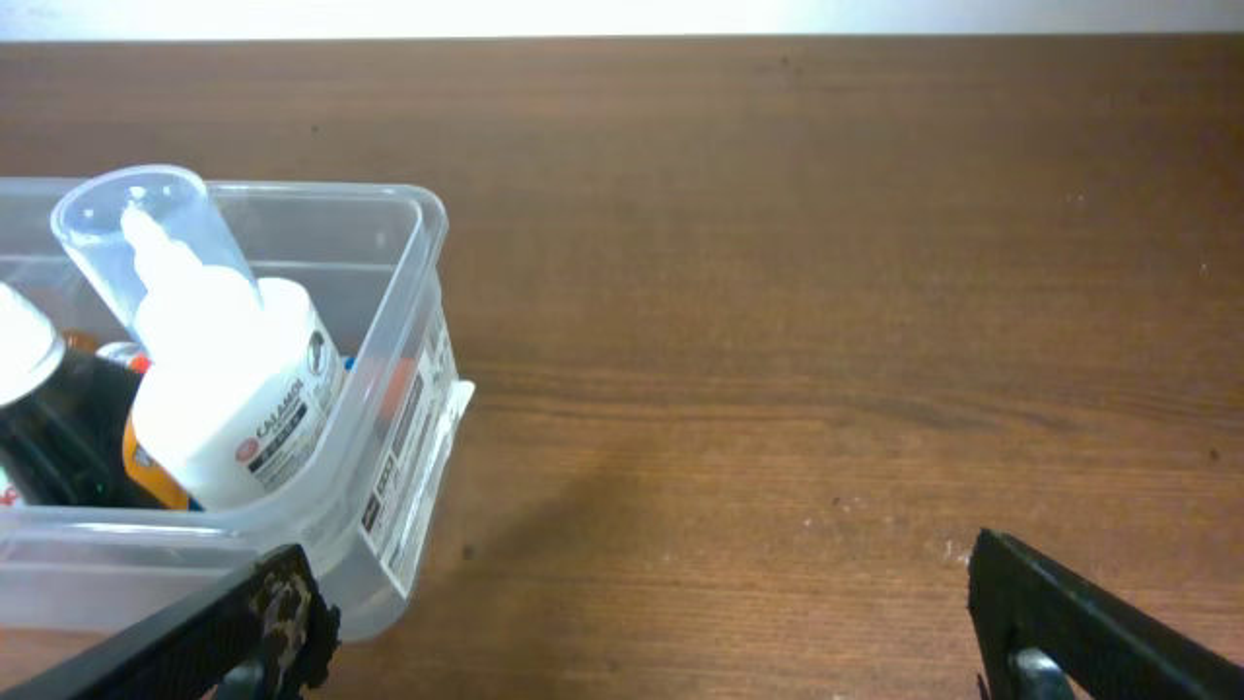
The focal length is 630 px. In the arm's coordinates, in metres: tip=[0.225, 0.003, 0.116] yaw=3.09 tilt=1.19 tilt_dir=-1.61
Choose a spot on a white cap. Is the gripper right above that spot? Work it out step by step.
White cap: pixel (32, 347)
Going straight down, the gripper lands: below the image
Error right in the image ≈ -0.158 m
Error up in the image ≈ 0.074 m
Image right, in the arm's axes = (cos(yaw), sin(yaw)) = (cos(3.09), sin(3.09)) = (-0.999, 0.052)
Image up, in the arm's axes = (-sin(yaw), cos(yaw)) = (-0.052, -0.999)
Move = error right * image right + error up * image up = -0.158 * (-0.999, 0.052) + 0.074 * (-0.052, -0.999) = (0.154, -0.082) m
Target = tip + move = (0.225, 0.003) + (0.154, -0.082) = (0.379, -0.079) m
Distance to move = sqrt(0.154^2 + (-0.082)^2) = 0.174 m
Lined up (within 0.02 m)? 0.174 >= 0.02, so no
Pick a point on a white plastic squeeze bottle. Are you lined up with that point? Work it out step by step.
White plastic squeeze bottle: pixel (240, 389)
Going straight down, the gripper lands: below the image
Error right in the image ≈ -0.096 m
Error up in the image ≈ 0.060 m
Image right, in the arm's axes = (cos(yaw), sin(yaw)) = (cos(3.09), sin(3.09)) = (-0.999, 0.052)
Image up, in the arm's axes = (-sin(yaw), cos(yaw)) = (-0.052, -0.999)
Move = error right * image right + error up * image up = -0.096 * (-0.999, 0.052) + 0.060 * (-0.052, -0.999) = (0.093, -0.065) m
Target = tip + move = (0.225, 0.003) + (0.093, -0.065) = (0.318, -0.062) m
Distance to move = sqrt(0.093^2 + (-0.065)^2) = 0.113 m
Lined up (within 0.02 m)? 0.113 >= 0.02, so no
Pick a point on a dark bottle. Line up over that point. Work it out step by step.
Dark bottle: pixel (67, 391)
Going straight down, the gripper lands: below the image
Error right in the image ≈ -0.155 m
Error up in the image ≈ 0.069 m
Image right, in the arm's axes = (cos(yaw), sin(yaw)) = (cos(3.09), sin(3.09)) = (-0.999, 0.052)
Image up, in the arm's axes = (-sin(yaw), cos(yaw)) = (-0.052, -0.999)
Move = error right * image right + error up * image up = -0.155 * (-0.999, 0.052) + 0.069 * (-0.052, -0.999) = (0.151, -0.077) m
Target = tip + move = (0.225, 0.003) + (0.151, -0.077) = (0.376, -0.074) m
Distance to move = sqrt(0.151^2 + (-0.077)^2) = 0.169 m
Lined up already (within 0.02 m)? 0.169 >= 0.02, so no
